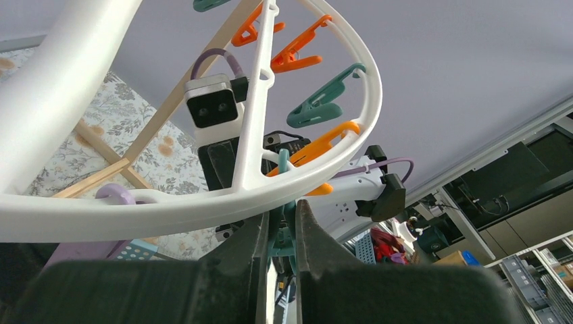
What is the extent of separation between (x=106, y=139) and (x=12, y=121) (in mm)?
627

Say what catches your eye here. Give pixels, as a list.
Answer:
- teal clip (282, 245)

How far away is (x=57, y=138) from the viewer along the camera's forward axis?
107 mm

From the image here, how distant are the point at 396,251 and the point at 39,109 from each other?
110.3 centimetres

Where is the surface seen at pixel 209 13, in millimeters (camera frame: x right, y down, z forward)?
(-200, -388, 738)

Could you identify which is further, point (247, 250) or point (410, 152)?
point (410, 152)

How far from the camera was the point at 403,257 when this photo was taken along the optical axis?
1.026 m

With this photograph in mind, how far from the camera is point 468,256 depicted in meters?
3.294

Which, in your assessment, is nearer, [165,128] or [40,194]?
[40,194]

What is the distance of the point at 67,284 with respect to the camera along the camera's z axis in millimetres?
33

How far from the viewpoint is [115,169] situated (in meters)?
0.587

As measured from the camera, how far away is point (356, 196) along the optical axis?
1.517 ft

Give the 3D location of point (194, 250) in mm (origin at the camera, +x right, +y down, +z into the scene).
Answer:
(-206, 187, 637)

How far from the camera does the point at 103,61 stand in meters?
0.126

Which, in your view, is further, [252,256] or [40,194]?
[40,194]

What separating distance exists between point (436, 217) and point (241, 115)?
109.6 centimetres

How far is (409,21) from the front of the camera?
68.1 centimetres

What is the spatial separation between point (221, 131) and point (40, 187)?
42.1cm
